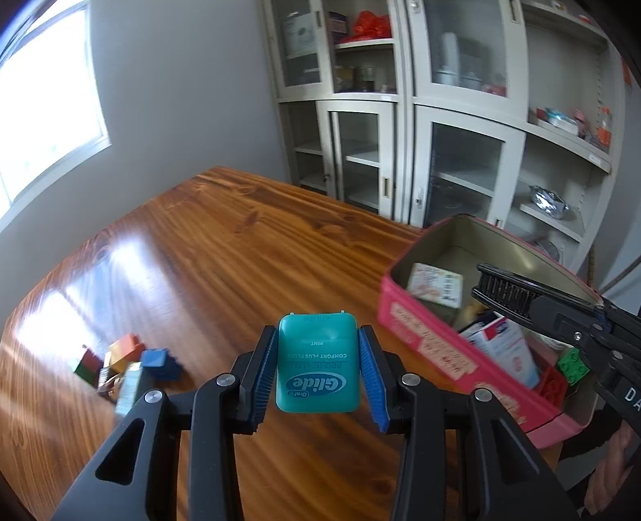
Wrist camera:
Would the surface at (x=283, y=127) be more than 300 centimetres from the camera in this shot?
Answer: no
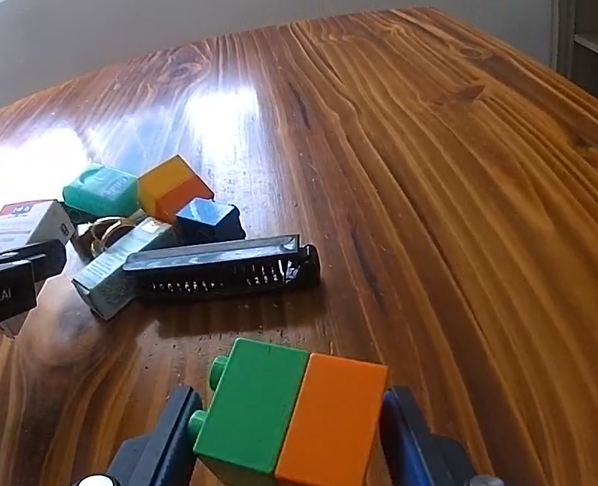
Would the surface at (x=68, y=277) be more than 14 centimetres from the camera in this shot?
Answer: yes
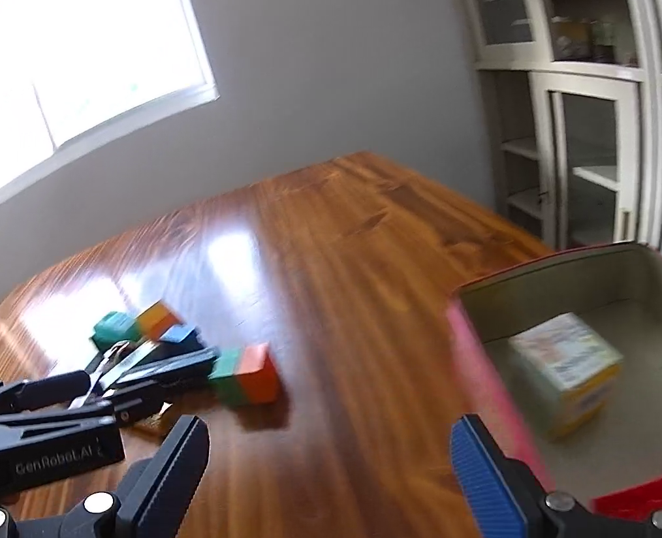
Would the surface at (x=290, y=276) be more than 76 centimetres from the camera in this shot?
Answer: no
